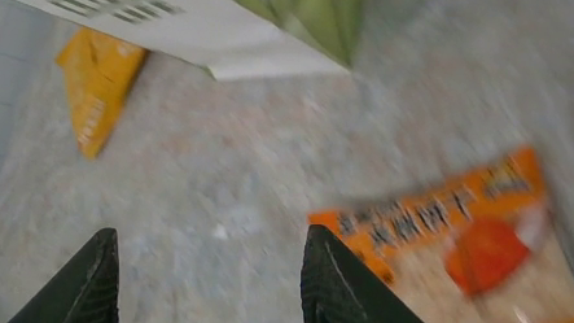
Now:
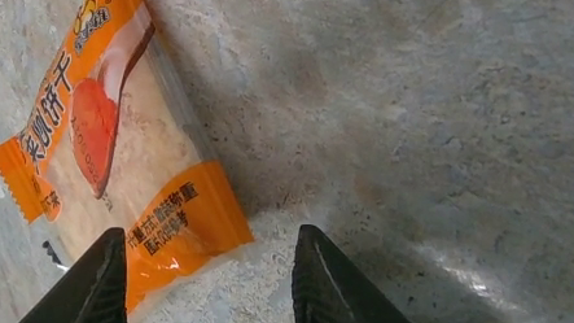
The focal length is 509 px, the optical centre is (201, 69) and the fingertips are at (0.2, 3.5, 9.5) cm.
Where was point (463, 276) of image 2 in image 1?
out of view
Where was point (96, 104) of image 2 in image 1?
[500, 239]
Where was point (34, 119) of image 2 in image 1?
[395, 216]
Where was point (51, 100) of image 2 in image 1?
[433, 213]
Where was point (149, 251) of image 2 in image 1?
out of view
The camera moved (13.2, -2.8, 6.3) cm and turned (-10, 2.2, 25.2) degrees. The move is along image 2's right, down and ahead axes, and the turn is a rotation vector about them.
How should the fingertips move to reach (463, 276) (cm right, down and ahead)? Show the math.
In image 1: out of view, so can't triangulate
Depth by eye: about 7.8 cm
Right of the camera = (x - centre x) * depth / focal length = (463 - 201) * 7.8 / 509 = 4.0 cm
Down from the camera = (y - centre y) * depth / focal length = (276 - 69) * 7.8 / 509 = 3.2 cm
Offset = (right, down, depth) - fingertips = (4.0, 3.2, 7.8) - (0.2, 3.5, 9.5) = (3.8, -0.3, -1.7) cm
Between the fingers? maybe
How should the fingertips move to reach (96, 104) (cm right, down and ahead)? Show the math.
In image 1: (500, 239)
Lens distortion: small
Corrected for the turn = (500, 239) rotated by (10, -2.2, -25.2) degrees = (492, 14)
Shift in x = 492 - 96 = 396 px
Pixels from centre = 492 - 201 = 291 px
Depth = (focal length * move right - pixels from centre * move ahead) / shift = (509 * 13.2 - 291 * 6.3) / 396 = (6718.8 - 1833.3) / 396 = 4885.5 / 396 = 12.3 cm
Right of the camera = (x - centre x) * depth / focal length = (96 - 201) * 12.3 / 509 = -2.5 cm
Down from the camera = (y - centre y) * depth / focal length = (104 - 69) * 12.3 / 509 = 0.8 cm
Offset = (right, down, depth) - fingertips = (-2.5, 0.8, 12.3) - (0.2, 3.5, 9.5) = (-2.7, -2.7, 2.8) cm
Between the fingers? no
